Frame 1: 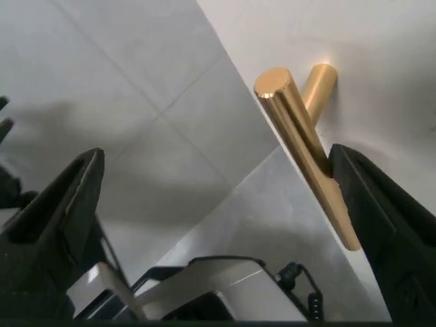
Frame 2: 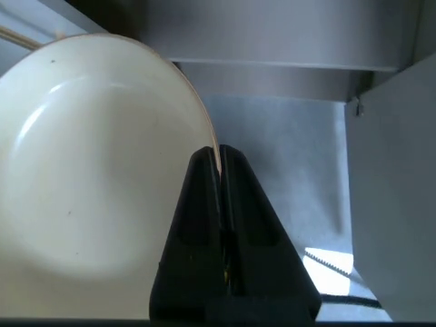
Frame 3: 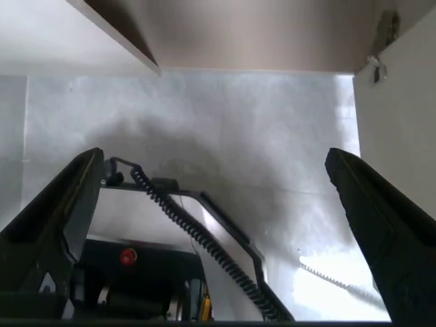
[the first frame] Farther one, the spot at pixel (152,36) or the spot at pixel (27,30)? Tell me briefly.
Farther: the spot at pixel (152,36)

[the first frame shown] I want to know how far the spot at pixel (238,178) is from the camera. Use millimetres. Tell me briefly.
949 mm or so.

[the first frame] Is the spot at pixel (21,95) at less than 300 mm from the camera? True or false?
false

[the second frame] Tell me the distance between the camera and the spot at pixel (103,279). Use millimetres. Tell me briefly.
160 mm or so.

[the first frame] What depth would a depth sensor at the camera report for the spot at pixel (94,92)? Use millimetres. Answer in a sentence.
The depth is 577 mm.

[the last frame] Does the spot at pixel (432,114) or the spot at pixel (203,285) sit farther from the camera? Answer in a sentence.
The spot at pixel (203,285) is the more distant one.

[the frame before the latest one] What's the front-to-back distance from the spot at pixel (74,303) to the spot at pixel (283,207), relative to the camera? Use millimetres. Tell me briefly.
684 mm, approximately.

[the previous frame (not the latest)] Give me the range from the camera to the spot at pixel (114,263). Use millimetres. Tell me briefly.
Depth: 164 mm.

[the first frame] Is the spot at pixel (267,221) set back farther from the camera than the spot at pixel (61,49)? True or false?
true

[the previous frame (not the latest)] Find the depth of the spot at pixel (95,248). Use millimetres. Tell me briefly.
Somewhere near 166 mm.

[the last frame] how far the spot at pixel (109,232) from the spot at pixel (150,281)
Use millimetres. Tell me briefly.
Approximately 114 mm.

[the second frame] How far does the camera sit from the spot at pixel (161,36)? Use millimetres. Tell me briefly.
Maybe 477 mm.

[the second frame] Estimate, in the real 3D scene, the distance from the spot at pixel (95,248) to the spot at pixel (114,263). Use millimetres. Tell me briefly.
About 14 mm apart.

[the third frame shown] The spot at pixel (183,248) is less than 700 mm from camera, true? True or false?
true

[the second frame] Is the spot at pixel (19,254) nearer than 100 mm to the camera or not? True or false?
false

